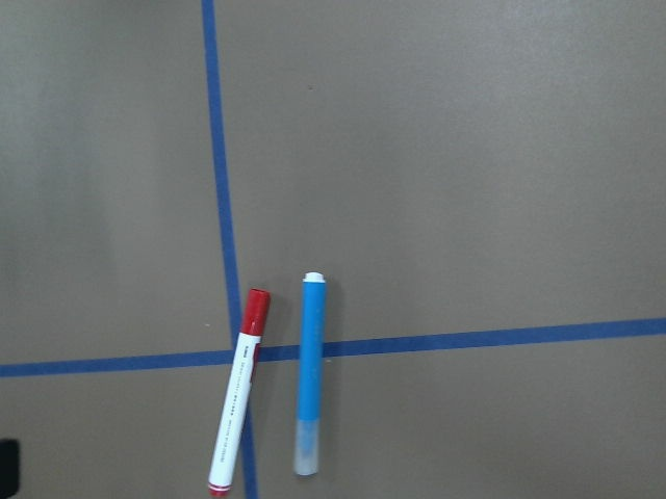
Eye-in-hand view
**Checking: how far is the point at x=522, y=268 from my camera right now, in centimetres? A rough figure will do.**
Approximately 31 centimetres.

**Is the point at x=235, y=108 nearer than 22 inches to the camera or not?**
yes

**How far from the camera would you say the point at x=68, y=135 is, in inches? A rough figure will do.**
Maybe 15 inches.

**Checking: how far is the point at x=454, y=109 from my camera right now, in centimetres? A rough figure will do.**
That's 32 centimetres.

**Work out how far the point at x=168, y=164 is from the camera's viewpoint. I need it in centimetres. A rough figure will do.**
Roughly 37 centimetres from the viewpoint.

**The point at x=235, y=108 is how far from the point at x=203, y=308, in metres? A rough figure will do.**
Estimated: 0.15 metres.

